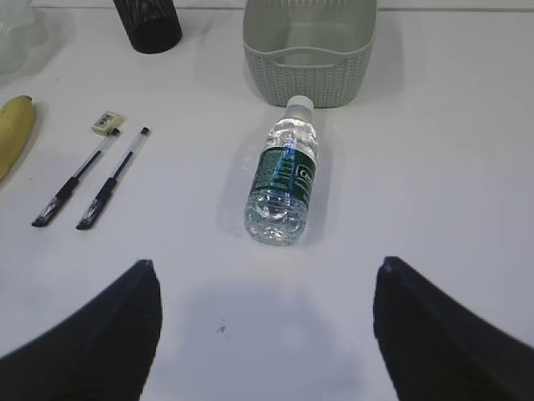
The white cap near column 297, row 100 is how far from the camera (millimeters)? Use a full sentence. The distance between the lens and the white cap near column 297, row 100 is 469 millimeters.
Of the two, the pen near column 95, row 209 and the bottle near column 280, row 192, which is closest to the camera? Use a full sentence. Between the bottle near column 280, row 192 and the pen near column 95, row 209, the nearer to the camera turns out to be the bottle.
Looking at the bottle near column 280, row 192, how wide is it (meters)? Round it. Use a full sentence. Edge to edge, the bottle near column 280, row 192 spans 0.06 meters.
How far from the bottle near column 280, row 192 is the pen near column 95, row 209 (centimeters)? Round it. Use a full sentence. The pen near column 95, row 209 and the bottle near column 280, row 192 are 21 centimeters apart.
